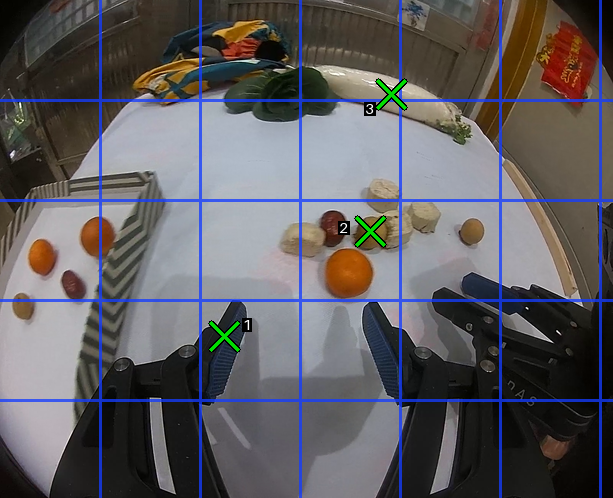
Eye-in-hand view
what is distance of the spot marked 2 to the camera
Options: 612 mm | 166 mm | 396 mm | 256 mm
166 mm
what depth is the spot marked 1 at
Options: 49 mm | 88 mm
88 mm
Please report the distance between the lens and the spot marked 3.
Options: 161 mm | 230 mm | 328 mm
328 mm
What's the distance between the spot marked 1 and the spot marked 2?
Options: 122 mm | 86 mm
122 mm
